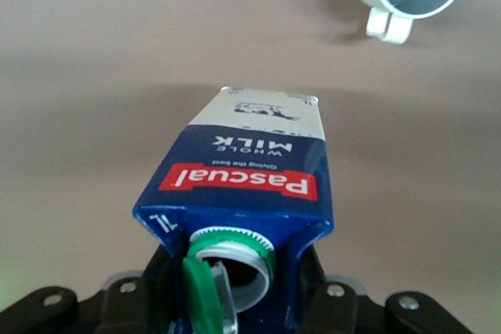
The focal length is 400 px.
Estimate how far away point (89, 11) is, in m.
0.43
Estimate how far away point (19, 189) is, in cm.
49.6
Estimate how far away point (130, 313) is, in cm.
10.1
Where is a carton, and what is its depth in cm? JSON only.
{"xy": [241, 186], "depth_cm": 14.0}
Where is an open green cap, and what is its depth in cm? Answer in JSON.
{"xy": [207, 301], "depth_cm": 12.0}
